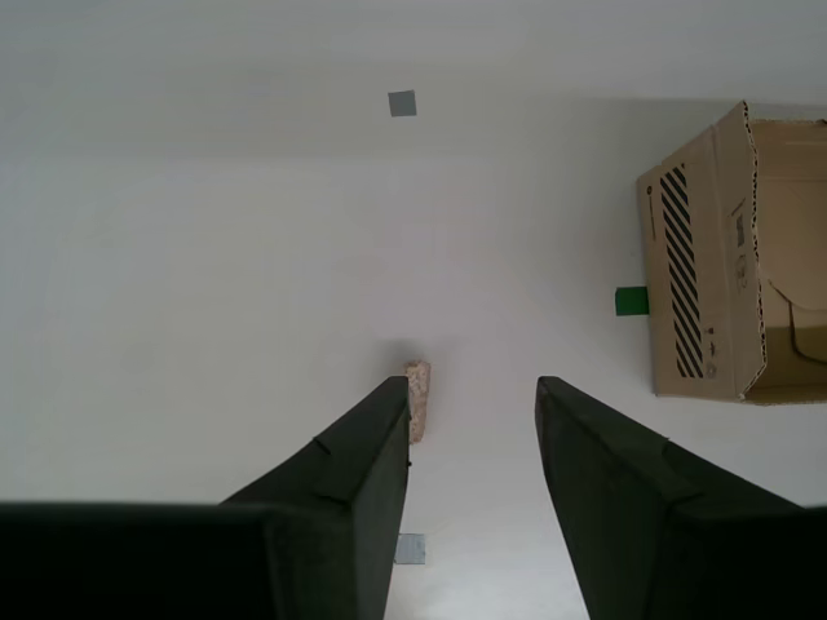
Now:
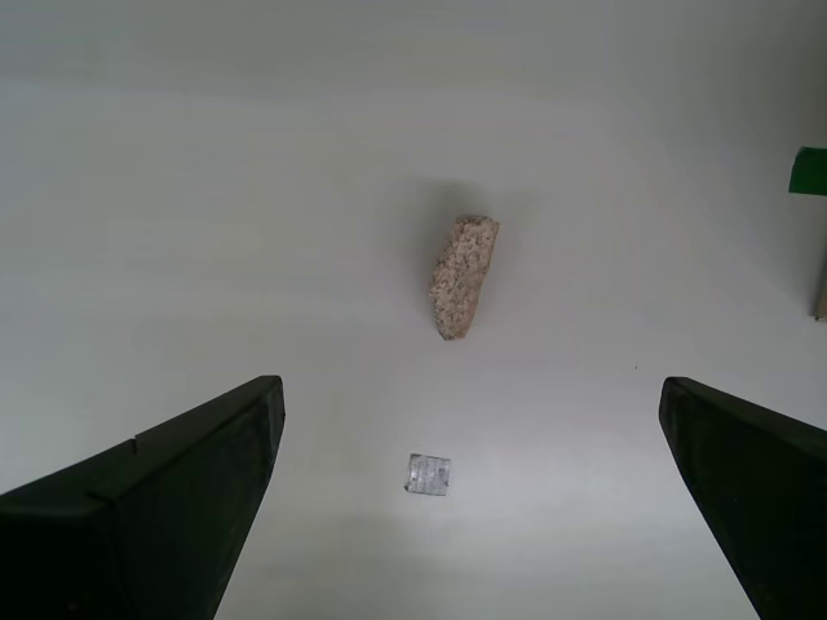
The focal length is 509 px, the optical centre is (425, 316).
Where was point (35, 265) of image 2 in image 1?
[124, 431]
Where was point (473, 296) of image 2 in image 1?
[421, 413]
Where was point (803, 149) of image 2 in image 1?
[618, 288]
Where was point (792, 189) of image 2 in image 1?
[618, 313]
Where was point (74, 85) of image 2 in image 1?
[152, 312]
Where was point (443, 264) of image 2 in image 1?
hidden
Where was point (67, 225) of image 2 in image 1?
[146, 401]
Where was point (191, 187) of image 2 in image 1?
[229, 366]
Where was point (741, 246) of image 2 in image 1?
[594, 354]
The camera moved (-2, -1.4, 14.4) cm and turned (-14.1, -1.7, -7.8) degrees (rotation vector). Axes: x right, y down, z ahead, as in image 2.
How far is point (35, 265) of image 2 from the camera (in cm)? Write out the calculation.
Same point in image 1: (124, 431)
Lens distortion: small
With the camera's turn undone = (124, 431) rotated by (14.1, 1.7, 7.8) degrees = (144, 264)
Parallax in x = 144 - 35 = 109 px
Pixels from centre = 144 - 425 = -281 px
Depth = (focal length × move right - pixels from centre × move ahead) / parallax = (509 × (-2) - (-281) × 14.4) / 109 = (-1018 - (-4046.4)) / 109 = 3028.4 / 109 = 27.8 cm
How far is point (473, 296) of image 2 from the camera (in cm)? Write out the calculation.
Same point in image 1: (421, 413)
Lens distortion: small
With the camera's turn undone = (421, 413) rotated by (14.1, 1.7, 7.8) degrees = (432, 287)
Parallax in x = 432 - 473 = -41 px
Pixels from centre = 432 - 425 = 7 px
Depth = (focal length × move right - pixels from centre × move ahead) / parallax = (509 × (-2) - 7 × 14.4) / (-41) = (-1018 - 100.8) / (-41) = -1118.8 / (-41) = 27.3 cm
